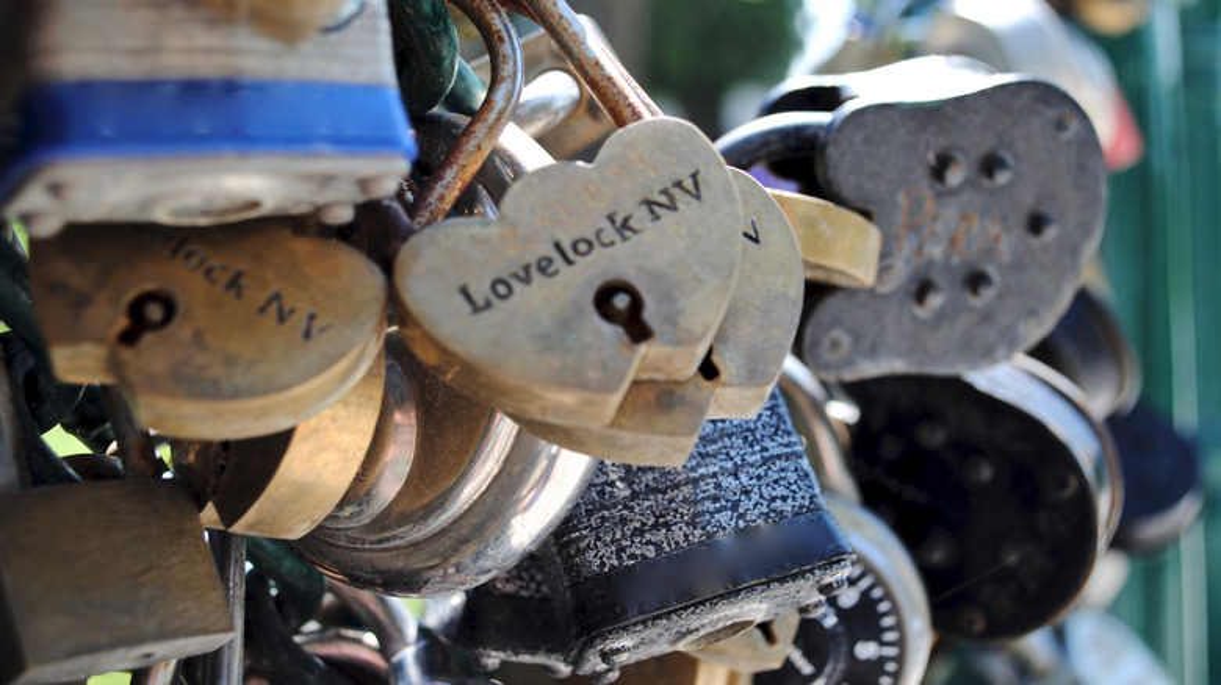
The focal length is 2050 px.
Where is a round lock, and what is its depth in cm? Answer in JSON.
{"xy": [988, 490], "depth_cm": 35.7}
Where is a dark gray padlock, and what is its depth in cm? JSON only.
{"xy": [941, 211], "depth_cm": 30.4}
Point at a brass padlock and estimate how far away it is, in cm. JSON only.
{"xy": [208, 322], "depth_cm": 20.9}
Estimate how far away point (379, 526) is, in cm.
24.9
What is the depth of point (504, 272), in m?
0.216
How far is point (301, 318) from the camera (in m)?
0.211
